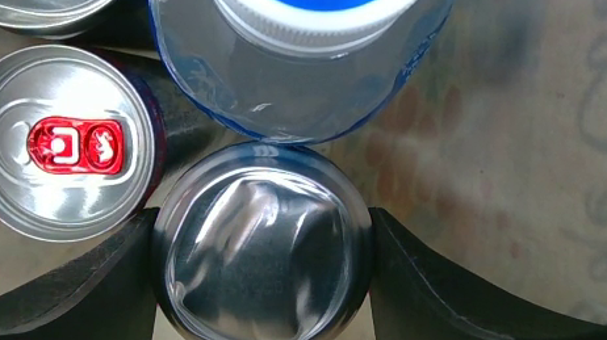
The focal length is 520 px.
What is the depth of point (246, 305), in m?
0.119
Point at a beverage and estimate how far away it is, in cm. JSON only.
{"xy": [70, 137], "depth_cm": 13.3}
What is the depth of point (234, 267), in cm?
11.9
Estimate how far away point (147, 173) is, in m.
0.135
